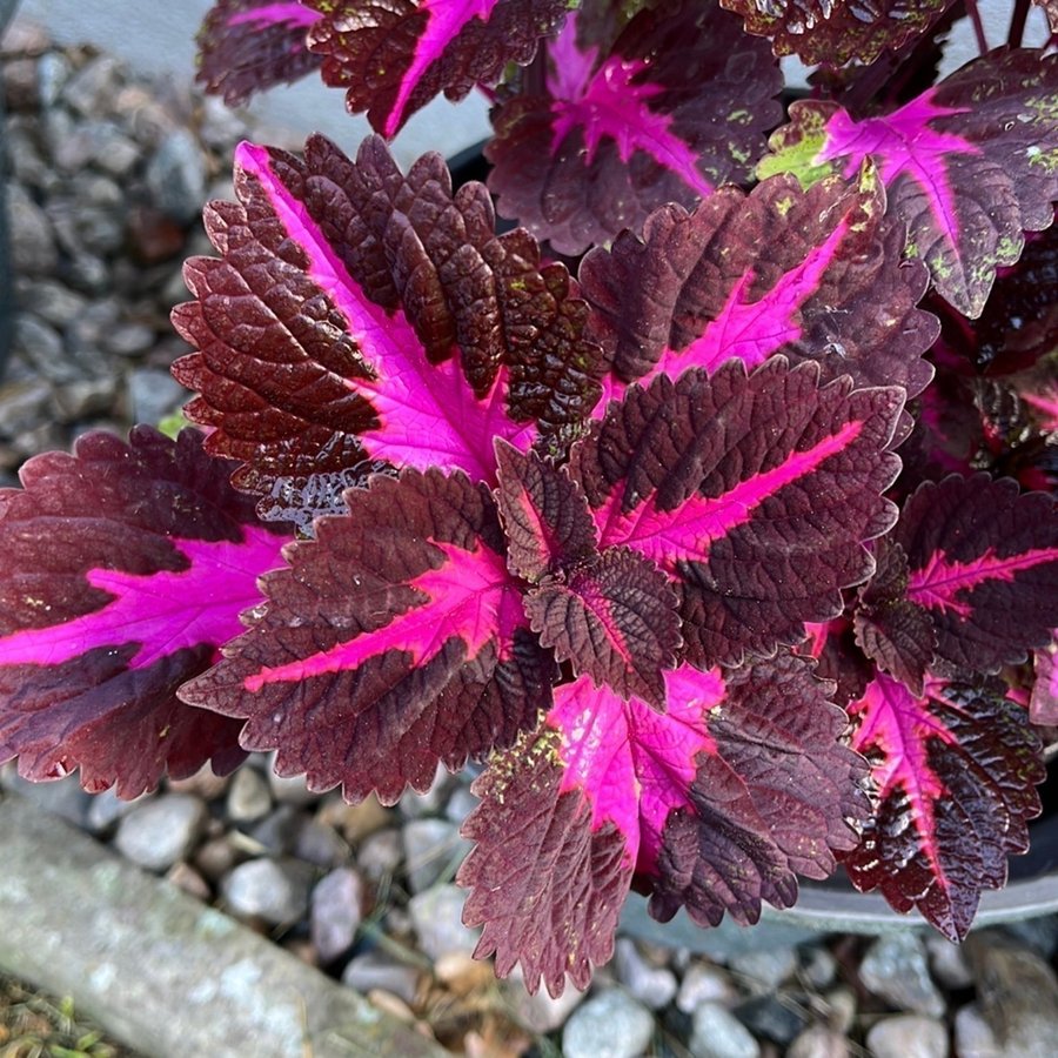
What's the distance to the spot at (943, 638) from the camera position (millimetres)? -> 385 millimeters
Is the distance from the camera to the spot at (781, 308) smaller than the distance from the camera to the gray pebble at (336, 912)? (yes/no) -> Yes
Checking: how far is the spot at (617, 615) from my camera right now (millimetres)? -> 335 millimeters
